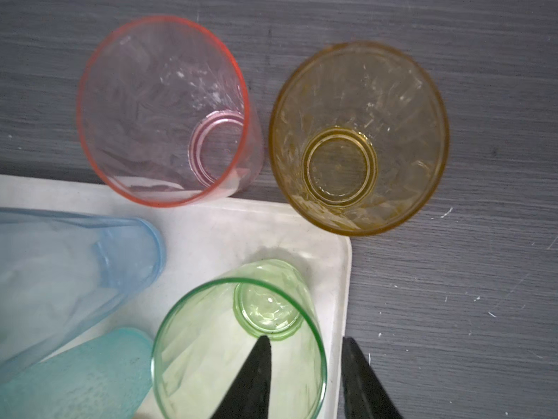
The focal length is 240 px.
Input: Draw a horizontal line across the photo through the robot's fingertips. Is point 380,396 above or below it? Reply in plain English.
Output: Point 380,396 appears below the robot's fingertips in the photo.
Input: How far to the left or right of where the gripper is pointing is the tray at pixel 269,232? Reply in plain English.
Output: With respect to the gripper tips, the lateral displacement of the tray at pixel 269,232 is 37 mm left.
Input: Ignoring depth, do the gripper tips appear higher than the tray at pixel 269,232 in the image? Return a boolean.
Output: False.
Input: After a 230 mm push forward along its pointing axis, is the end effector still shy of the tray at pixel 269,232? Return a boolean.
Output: False
